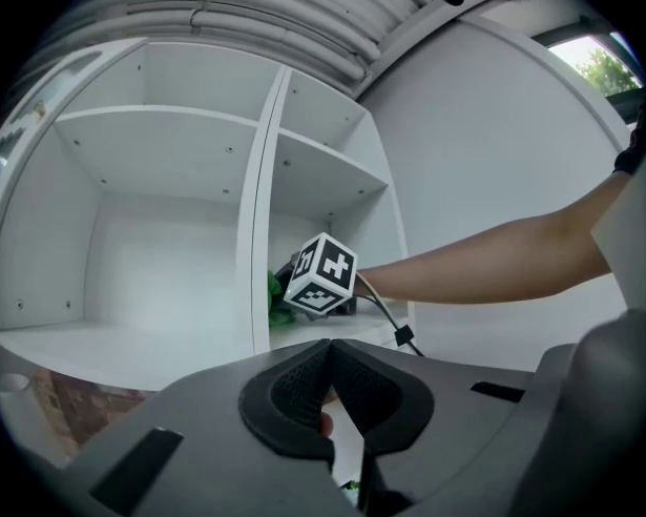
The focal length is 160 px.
### At what distance from the camera does the point at x=452, y=190 appear?
0.490m

### How far from the camera would you say the point at x=253, y=359 is?
0.076m

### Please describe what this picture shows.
A wide-angle view over a dark gripper shows an empty-looking white shelving unit, with a person's arm reaching towards a compartment beside a cube bearing black-and-white markers.

### i need the depth for the point at x=367, y=116
0.417m

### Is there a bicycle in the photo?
No, there is not.

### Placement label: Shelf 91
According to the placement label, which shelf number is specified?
Shelf 91.

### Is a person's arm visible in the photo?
Yes, a person's arm extends in from the right side.

### distance camera the point at x=272, y=365
0.070m

